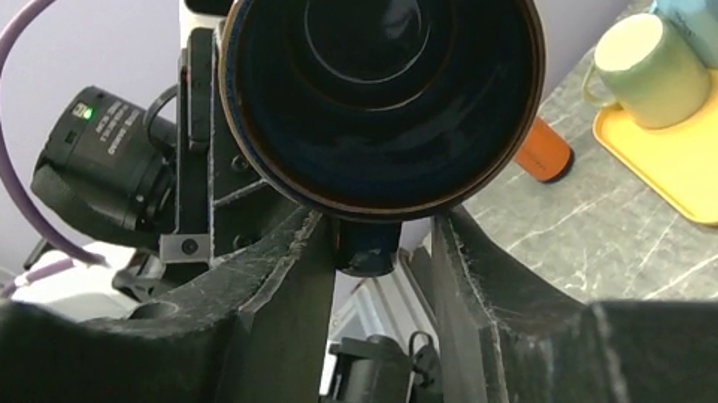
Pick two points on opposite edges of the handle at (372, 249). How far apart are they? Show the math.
Real size: about 1.4 cm
Opposite edges: (337, 248), (396, 251)
Apparent size = sqrt((396 - 337)^2 + (251 - 248)^2) = 59 px
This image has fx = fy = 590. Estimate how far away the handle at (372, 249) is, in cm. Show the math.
Distance from the camera = focal length * real size / apparent size = 590 * 1.4 / 59 = 14.0 cm
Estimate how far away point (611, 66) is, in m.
0.571
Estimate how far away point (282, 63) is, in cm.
13.0
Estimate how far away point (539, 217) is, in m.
0.664
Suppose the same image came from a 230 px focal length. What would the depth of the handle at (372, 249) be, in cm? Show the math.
Distance from the camera = focal length * real size / apparent size = 230 * 1.4 / 59 = 5.5 cm
